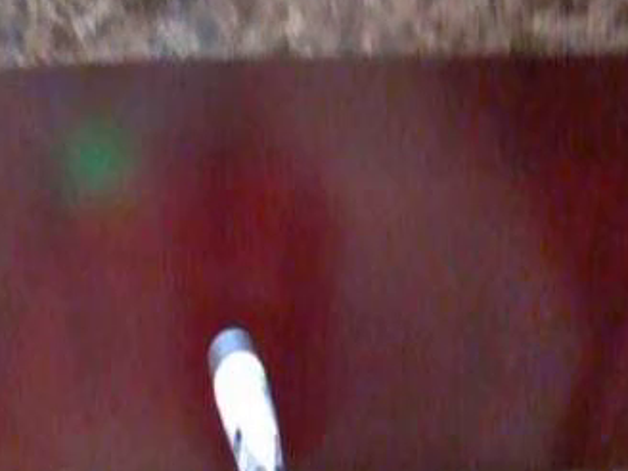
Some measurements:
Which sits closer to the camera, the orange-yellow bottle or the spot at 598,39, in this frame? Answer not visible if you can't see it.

not visible

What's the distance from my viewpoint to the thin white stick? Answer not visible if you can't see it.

It's about 24.2 centimeters away.

